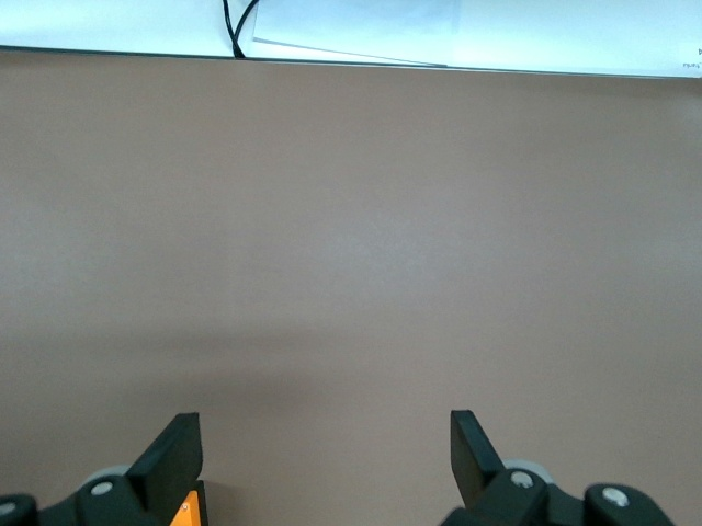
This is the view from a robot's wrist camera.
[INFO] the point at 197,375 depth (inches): 23.4
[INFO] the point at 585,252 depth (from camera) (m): 0.637
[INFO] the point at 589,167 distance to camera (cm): 64.4
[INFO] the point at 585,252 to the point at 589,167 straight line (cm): 13.2
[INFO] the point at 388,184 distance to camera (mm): 623
